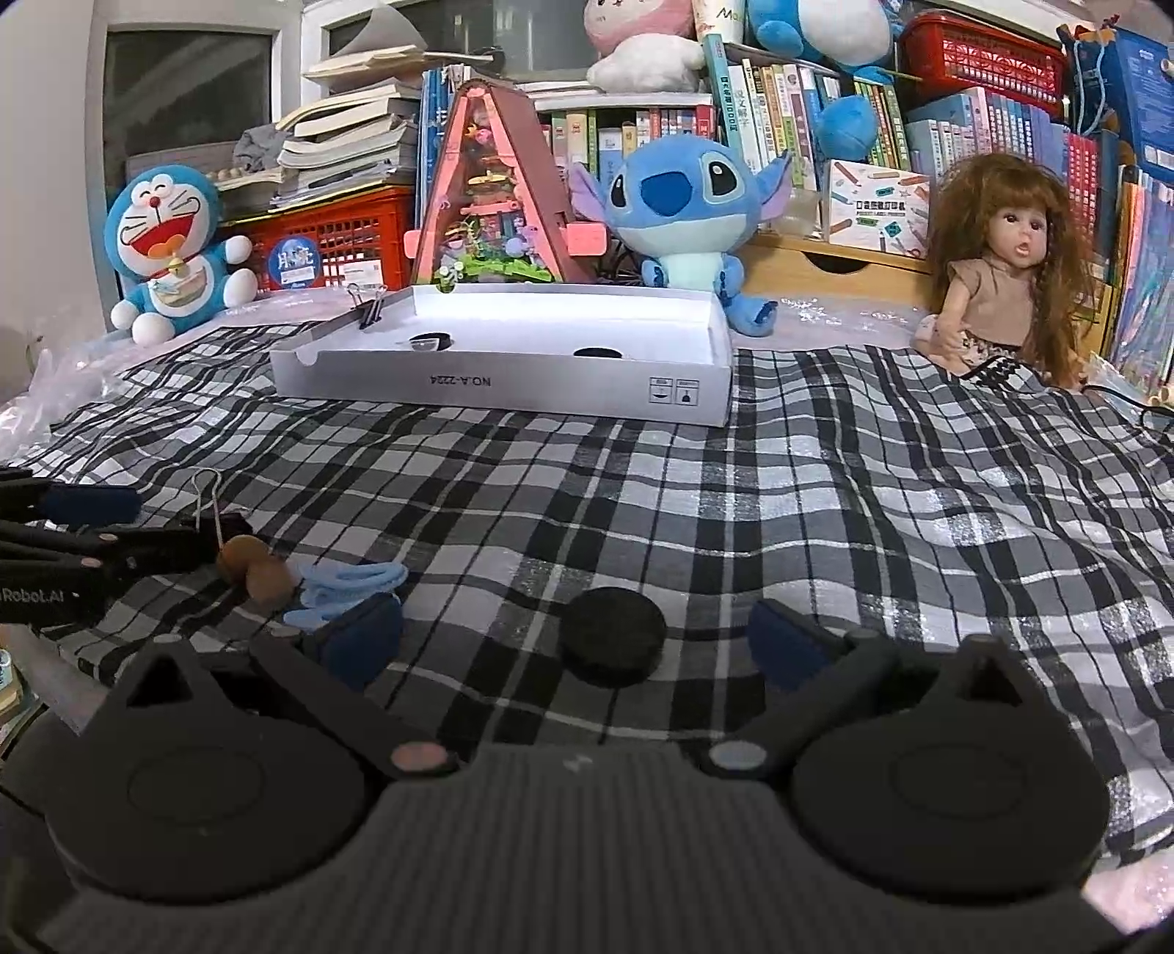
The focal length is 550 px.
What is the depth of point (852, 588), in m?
0.169
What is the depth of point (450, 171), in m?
0.462
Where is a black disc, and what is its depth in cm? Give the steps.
Location: (613, 630)
Edge pixels: (560, 626), (662, 649)
Apparent size = √((662 − 560)² + (649 − 626)²) = 105 px
Actual size ≈ 3.1 cm
Depth = focal length × actual size ÷ apparent size = 550 × 3.1 ÷ 105 = 16.2 cm
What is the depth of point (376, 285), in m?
0.629
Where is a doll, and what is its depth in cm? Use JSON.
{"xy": [1004, 243], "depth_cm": 35.0}
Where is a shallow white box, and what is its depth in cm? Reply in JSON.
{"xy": [511, 356], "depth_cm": 29.2}
